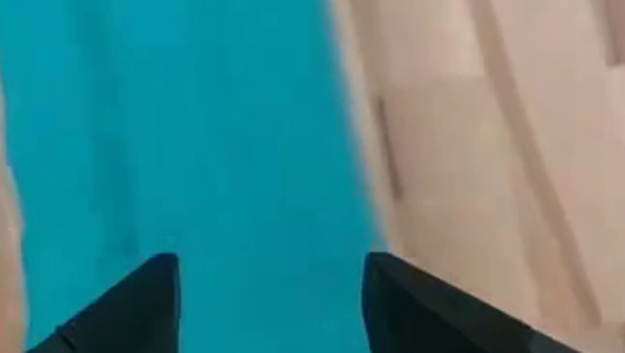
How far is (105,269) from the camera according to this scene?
227 millimetres

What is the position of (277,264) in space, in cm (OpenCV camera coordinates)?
(-1.4, 3.3, 23.3)

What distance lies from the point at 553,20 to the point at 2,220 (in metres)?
0.23

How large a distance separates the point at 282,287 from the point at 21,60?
0.446 ft

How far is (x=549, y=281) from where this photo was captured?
242 millimetres

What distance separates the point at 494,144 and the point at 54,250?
17.3 cm

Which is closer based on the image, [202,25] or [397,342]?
[397,342]

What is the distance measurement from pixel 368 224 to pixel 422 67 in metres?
0.06

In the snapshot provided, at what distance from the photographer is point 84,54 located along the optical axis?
0.769ft

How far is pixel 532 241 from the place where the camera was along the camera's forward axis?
24.3cm

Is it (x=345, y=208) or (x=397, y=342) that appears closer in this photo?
(x=397, y=342)

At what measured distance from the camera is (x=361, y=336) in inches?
9.19

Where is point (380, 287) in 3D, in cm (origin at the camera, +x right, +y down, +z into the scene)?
(1.0, 1.7, 9.9)

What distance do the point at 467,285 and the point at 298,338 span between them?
6.6cm

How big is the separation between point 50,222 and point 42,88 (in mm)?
53

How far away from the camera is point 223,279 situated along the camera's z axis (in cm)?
23.1

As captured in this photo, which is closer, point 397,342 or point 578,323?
point 397,342

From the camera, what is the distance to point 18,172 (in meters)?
0.23

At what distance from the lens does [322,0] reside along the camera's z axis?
0.805 ft

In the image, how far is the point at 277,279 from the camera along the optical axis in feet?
0.76

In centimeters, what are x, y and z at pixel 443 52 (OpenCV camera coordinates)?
(4.9, -4.8, 24.8)
